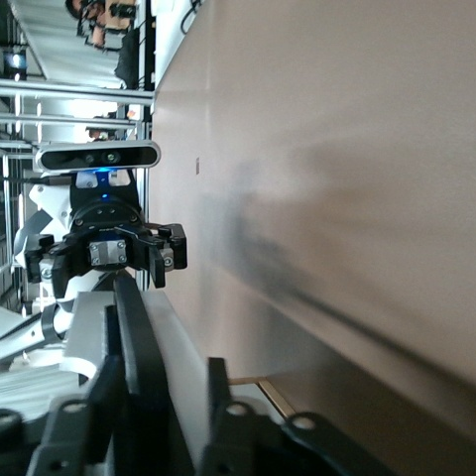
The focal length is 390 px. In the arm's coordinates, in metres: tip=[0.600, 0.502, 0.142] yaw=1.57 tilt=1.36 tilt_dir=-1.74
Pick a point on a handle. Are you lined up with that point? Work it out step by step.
Handle: at (130, 327)
Spot straight below the gripper: (439, 354)
Offset right in the picture ≈ 0.005 m (measured parallel to the ground, though from here the point appears left of the landing spot)
Offset up in the picture ≈ 0.024 m
Picture right, in the arm's axes = (cos(yaw), sin(yaw)) = (cos(1.57), sin(1.57)) = (0.001, 1.000)
Picture up, in the arm's axes = (-sin(yaw), cos(yaw)) = (-1.000, 0.001)
Move = offset right × picture right + offset up × picture up = 0.005 × (0.001, 1.000) + 0.024 × (-1.000, 0.001) = (-0.024, 0.005) m
New position = tip + move = (0.600, 0.502) + (-0.024, 0.005) = (0.576, 0.507) m
Distance to move = √((-0.024)² + 0.005²) = 0.025 m
Lined up (within 0.02 m)? 0.025 ≥ 0.02, so no
